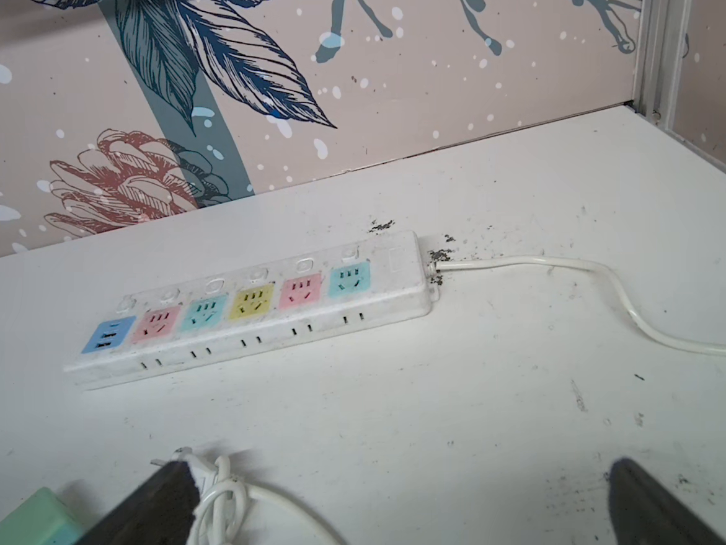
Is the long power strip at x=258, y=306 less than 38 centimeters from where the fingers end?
yes
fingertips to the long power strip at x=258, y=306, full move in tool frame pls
left by 11.3 centimeters, down by 11.2 centimeters and forward by 22.3 centimeters
